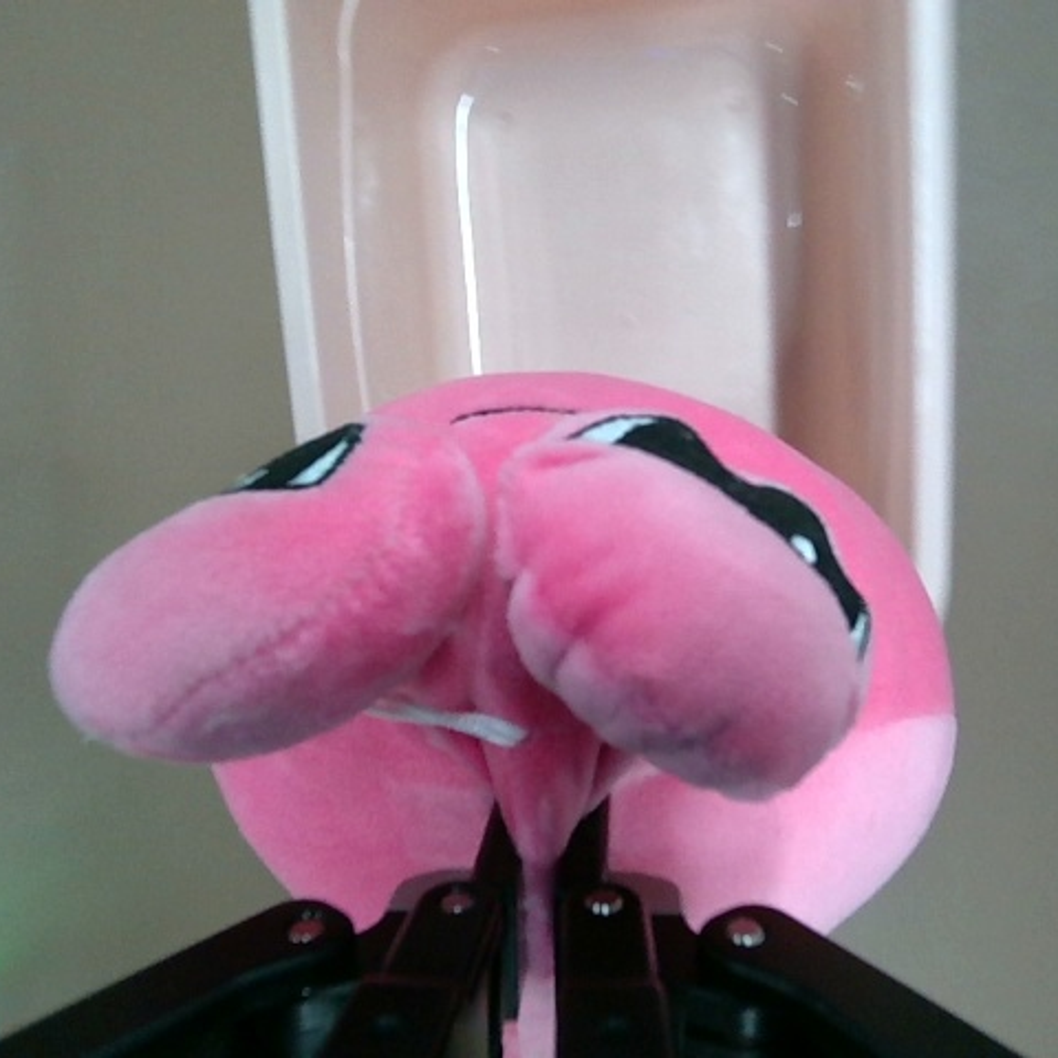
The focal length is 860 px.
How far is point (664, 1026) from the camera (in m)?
0.09
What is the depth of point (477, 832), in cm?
14.4
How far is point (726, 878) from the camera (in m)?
0.15
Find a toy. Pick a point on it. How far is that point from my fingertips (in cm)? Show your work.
Where the fingertips would meet: at (557, 843), depth ≈ 16.4 cm
Toy: at (536, 596), depth ≈ 11.9 cm
Ahead = object depth - fingertip depth = 11.9 - 16.4 = -4.5 cm
Right of the fingertips ≈ 0.0 cm
Down from the fingertips ≈ -5.1 cm
Total distance = √(ahead² + right² + down²) = √((-4.5)² + 0.0² + (-5.1)²) = 6.8 cm
